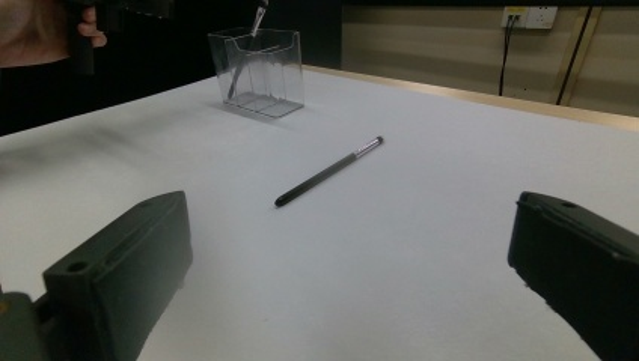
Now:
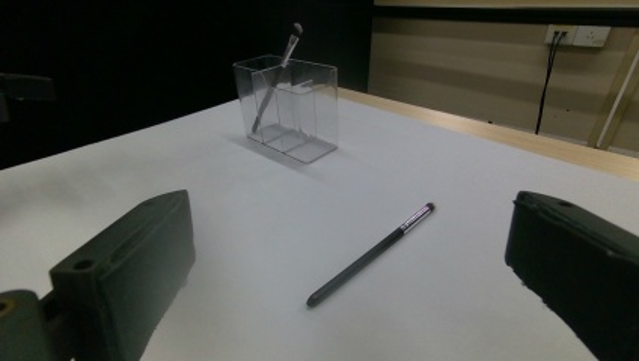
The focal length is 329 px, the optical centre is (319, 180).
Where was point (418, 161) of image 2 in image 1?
[373, 112]
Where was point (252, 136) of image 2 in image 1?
[228, 101]
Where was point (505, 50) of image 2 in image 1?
[466, 35]
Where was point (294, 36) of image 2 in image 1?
[261, 8]
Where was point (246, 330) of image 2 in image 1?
[227, 224]
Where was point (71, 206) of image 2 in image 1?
[66, 159]
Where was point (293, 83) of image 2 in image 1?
[262, 49]
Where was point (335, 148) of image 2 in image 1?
[302, 106]
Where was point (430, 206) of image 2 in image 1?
[379, 139]
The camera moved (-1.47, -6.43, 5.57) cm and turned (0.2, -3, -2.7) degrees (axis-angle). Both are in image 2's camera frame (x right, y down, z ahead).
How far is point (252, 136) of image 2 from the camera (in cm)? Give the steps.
Match in image 1: (228, 101)
Lens distortion: small
With the camera's turn undone = (228, 101) rotated by (-0.2, 3, 2.7) degrees = (250, 99)
Shift in y = 99 − 136 = -37 px
Pixels from centre = 99 − 180 = -81 px
Depth = (focal length × move down − pixels from centre × move ahead) ÷ shift = (329 × (-6.43) − (-81) × 5.57) ÷ (-37) = (-2115.47 − (-451.17)) ÷ (-37) = -1664.3 ÷ (-37) = 45.0 cm
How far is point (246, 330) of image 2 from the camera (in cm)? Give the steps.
Match in image 1: (227, 224)
Lens distortion: small
With the camera's turn undone = (227, 224) rotated by (-0.2, 3, 2.7) degrees = (243, 221)
Shift in y = 221 − 330 = -109 px
Pixels from centre = 221 − 180 = 41 px
Depth = (focal length × move down − pixels from centre × move ahead) ÷ shift = (329 × (-6.43) − 41 × 5.57) ÷ (-109) = (-2115.47 − 228.37) ÷ (-109) = -2343.84 ÷ (-109) = 21.5 cm
